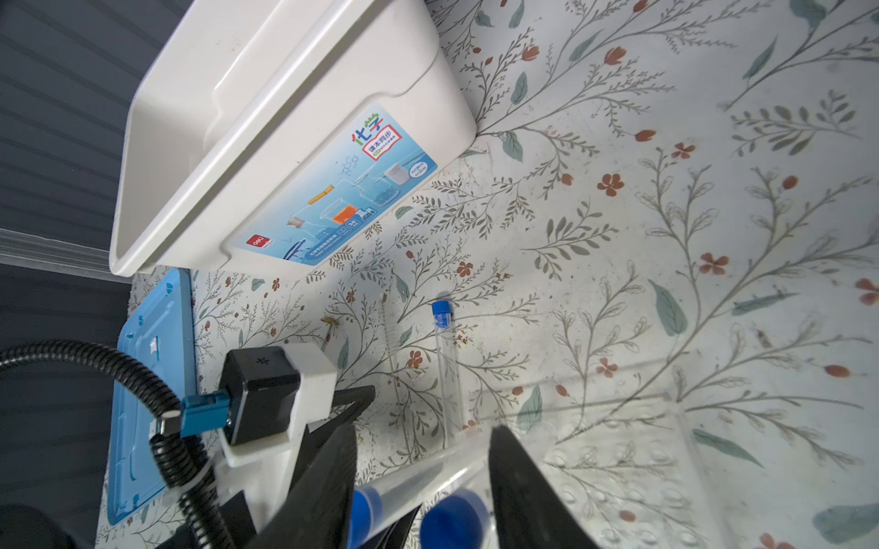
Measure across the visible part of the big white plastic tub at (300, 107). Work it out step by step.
Actual size ~ 35.6 cm
Opposite edges: (125, 138), (473, 138)
Size in pixels = 473 - 125 = 348 px
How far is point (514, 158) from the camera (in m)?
0.276
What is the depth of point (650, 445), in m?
0.186
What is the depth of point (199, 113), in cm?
37.2
